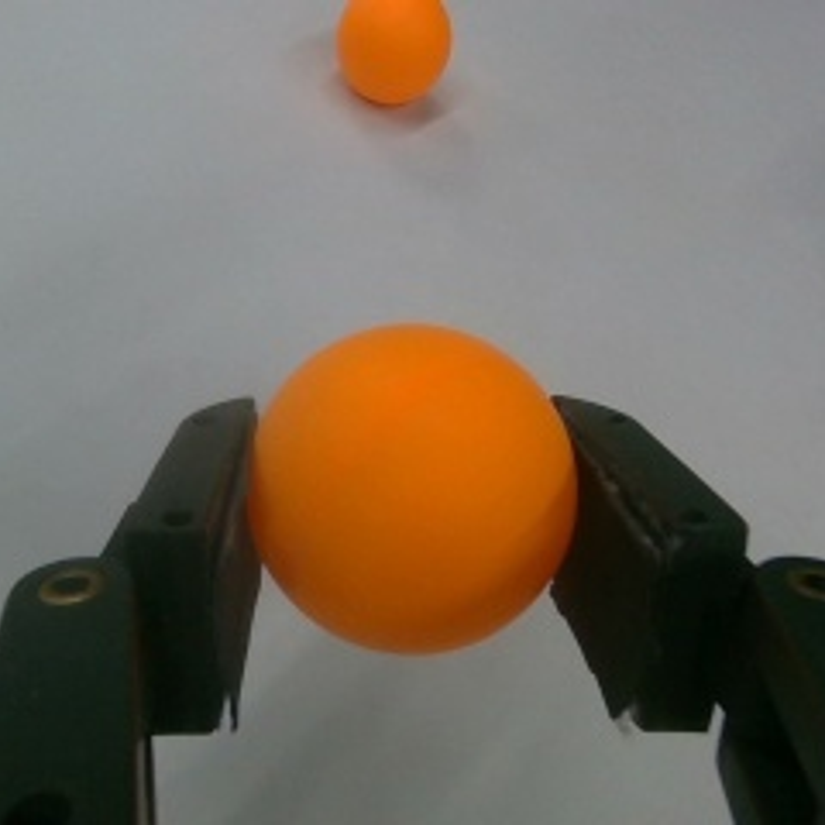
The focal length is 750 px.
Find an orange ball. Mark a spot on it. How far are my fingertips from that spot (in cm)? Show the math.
Where the fingertips would meet: at (394, 462), depth ~ 11.4 cm
Orange ball: at (393, 42), depth ~ 24.4 cm
Ahead = object depth - fingertip depth = 24.4 - 11.4 = 13.0 cm
Right of the fingertips ~ 1.1 cm
Down from the fingertips ~ -12.9 cm
Straight-line distance = sqrt(ahead**2 + right**2 + down**2) = sqrt(13.0**2 + 1.1**2 + (-12.9)**2) = 18.3 cm
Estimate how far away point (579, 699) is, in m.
0.169
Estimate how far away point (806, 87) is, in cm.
33.7
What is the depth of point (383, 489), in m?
0.066
